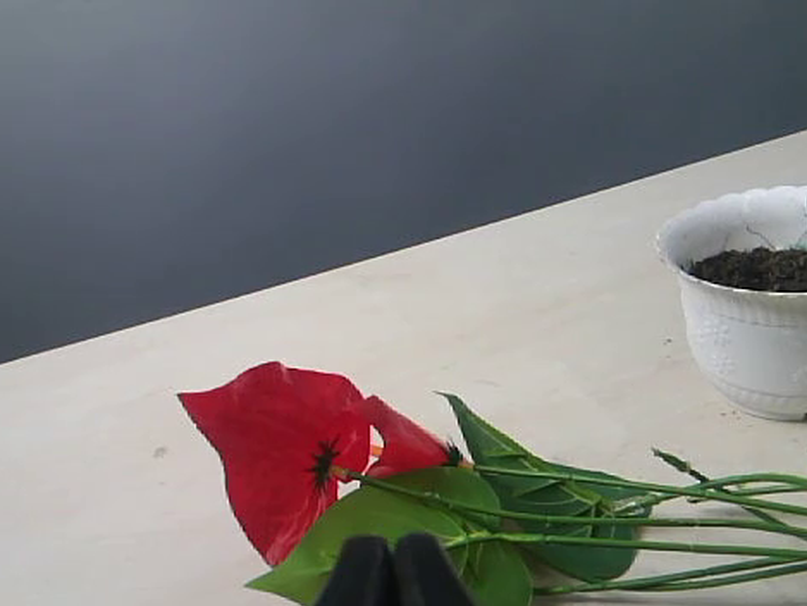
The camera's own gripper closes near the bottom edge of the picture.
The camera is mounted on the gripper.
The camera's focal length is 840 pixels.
the soil at (780, 271) forward offset from fingertips along the tool axis: 36 centimetres
left/right shift for the soil at (780, 271): right: 22 centimetres
